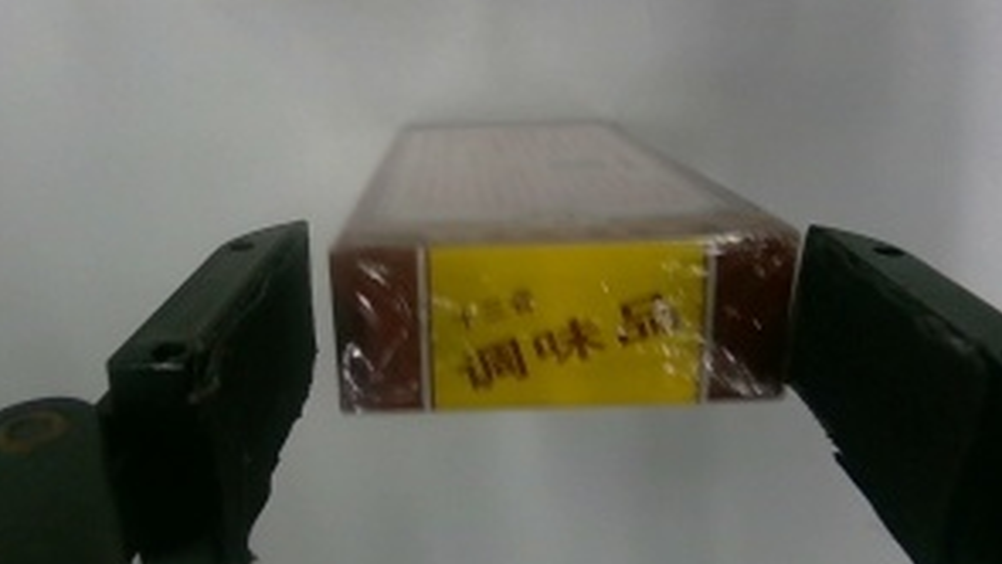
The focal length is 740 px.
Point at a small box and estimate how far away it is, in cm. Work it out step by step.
Location: (568, 293)
Opposite edges: (331, 269), (796, 260)
Apparent span = √((796 − 331)² + (269 − 260)²) = 465 px
Real span ≈ 5.5 cm
Depth = focal length × real span / apparent span = 740 × 5.5 / 465 = 8.8 cm
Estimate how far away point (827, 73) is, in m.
0.206
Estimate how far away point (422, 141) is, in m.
0.194
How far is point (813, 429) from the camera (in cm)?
23.6
